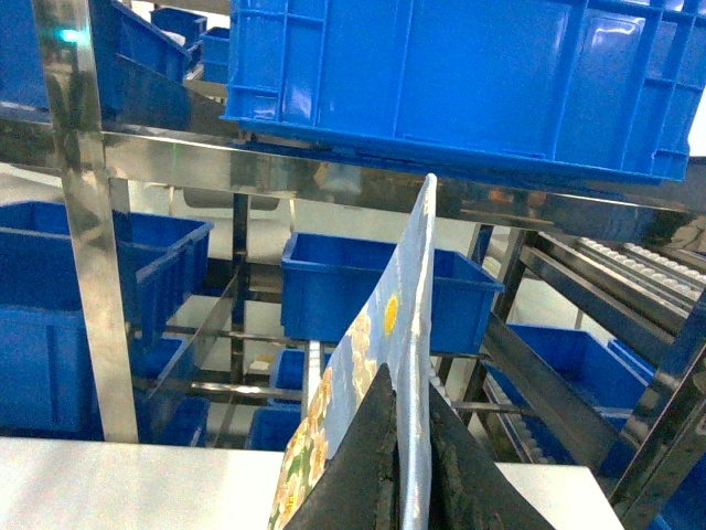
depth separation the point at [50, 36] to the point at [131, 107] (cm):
8.2
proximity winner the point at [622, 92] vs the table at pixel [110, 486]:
point at [622, 92]
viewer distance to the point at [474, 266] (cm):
108.1
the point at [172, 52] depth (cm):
88.1
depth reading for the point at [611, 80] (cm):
36.5
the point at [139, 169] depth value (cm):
36.0
